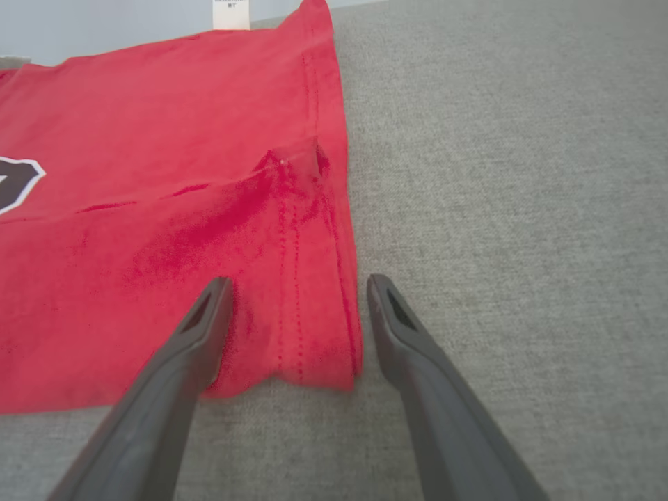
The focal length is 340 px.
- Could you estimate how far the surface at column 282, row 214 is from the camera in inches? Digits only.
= 4.8
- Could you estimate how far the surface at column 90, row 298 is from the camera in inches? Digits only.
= 4.3
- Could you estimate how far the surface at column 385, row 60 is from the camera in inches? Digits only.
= 7.6
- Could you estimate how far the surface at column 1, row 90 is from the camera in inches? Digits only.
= 8.9
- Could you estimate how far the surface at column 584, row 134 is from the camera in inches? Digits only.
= 5.6
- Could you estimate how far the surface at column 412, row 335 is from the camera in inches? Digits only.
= 3.3
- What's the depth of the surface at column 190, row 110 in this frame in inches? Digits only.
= 7.2
